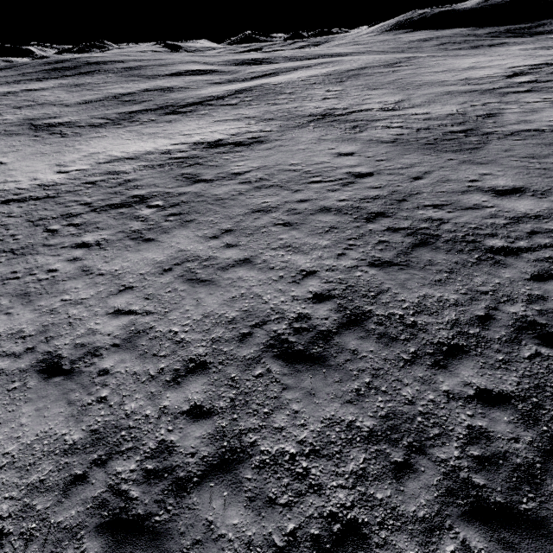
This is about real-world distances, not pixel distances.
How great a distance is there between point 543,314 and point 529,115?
15.5 metres

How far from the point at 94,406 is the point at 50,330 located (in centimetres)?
325

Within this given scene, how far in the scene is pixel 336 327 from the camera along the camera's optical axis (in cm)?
690

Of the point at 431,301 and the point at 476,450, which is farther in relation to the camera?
the point at 431,301

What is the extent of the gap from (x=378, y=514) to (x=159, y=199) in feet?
47.3

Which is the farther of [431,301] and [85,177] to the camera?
[85,177]

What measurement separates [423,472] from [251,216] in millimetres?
9670

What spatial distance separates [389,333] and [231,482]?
454 centimetres

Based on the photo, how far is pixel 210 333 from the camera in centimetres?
719

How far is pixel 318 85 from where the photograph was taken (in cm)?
3141

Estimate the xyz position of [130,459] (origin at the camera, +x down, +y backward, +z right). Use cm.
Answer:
(345, -521, -275)

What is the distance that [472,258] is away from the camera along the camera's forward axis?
8172 millimetres

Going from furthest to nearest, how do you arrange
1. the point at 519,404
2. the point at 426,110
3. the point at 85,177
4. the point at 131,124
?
1. the point at 131,124
2. the point at 426,110
3. the point at 85,177
4. the point at 519,404

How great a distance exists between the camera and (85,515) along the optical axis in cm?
467

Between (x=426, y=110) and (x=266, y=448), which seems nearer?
(x=266, y=448)

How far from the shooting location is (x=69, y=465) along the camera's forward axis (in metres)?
5.22

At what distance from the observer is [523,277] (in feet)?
24.4

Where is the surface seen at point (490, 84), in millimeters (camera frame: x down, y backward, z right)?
(-15699, -22578, 17463)

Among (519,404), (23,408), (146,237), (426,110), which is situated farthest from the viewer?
(426,110)

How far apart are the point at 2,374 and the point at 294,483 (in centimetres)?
747

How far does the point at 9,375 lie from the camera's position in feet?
22.3

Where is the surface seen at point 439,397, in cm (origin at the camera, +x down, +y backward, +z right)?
(241, -553, 326)

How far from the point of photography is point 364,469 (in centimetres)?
482
